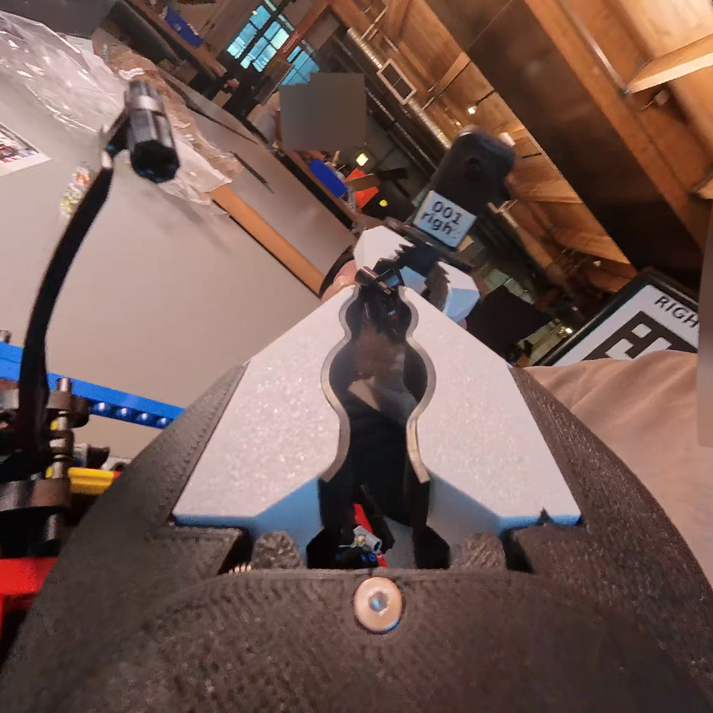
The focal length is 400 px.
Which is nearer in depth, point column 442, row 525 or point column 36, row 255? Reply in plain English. Out of point column 442, row 525 and point column 36, row 255, closest to the camera is point column 442, row 525.
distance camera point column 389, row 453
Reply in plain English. The camera sees point column 389, row 453 at a depth of 15.0 inches.
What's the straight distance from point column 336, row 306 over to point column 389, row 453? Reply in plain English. The estimated distance from point column 389, row 453 to point column 336, row 306 is 11.2 inches.
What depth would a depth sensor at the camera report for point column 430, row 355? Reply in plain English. In camera coordinates, point column 430, row 355 has a depth of 3.9 inches.
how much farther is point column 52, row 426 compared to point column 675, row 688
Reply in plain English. Point column 52, row 426 is farther from the camera than point column 675, row 688 by 3.2 inches.
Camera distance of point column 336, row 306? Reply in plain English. The distance from the camera to point column 336, row 306 comes out to 4.6 inches.
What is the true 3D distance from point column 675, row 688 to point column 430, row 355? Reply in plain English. The straight-line distance between point column 675, row 688 and point column 430, row 355 is 2.7 inches.
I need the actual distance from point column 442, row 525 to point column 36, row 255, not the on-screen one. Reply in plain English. Measured in 3D, the distance from point column 442, row 525 to point column 36, row 255 is 11.5 inches.
